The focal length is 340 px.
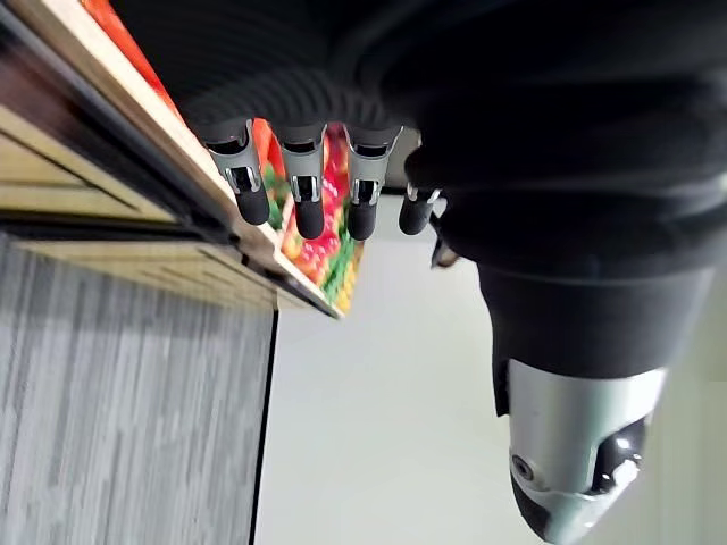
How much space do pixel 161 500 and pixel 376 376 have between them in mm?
1358

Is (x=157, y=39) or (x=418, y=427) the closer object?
(x=157, y=39)

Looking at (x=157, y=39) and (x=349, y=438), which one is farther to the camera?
(x=349, y=438)

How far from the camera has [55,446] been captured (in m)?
0.804

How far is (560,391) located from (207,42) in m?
0.099

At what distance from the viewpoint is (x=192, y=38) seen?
0.206ft

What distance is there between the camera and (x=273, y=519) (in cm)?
224.2

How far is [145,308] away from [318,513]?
1.851 m

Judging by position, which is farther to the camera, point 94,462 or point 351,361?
point 351,361

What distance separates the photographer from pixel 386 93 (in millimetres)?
64

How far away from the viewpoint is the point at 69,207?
48.1 cm

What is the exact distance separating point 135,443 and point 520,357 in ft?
4.346

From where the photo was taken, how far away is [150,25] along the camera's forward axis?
0.198 feet

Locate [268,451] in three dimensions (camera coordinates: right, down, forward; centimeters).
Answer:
(-69.0, 112.0, 230.1)

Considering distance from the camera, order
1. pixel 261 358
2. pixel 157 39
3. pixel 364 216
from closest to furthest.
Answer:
pixel 157 39 → pixel 364 216 → pixel 261 358

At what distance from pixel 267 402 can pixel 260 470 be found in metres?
0.386

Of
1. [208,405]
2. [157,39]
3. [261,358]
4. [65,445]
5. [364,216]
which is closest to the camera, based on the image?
[157,39]

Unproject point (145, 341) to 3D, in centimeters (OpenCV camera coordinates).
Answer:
(-70.4, 17.9, 107.5)

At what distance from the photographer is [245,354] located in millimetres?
1778

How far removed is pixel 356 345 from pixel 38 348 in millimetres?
1752

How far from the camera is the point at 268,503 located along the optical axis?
2.251 m

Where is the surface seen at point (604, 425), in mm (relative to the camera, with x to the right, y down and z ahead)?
(49, 30, 72)

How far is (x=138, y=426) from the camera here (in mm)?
1062
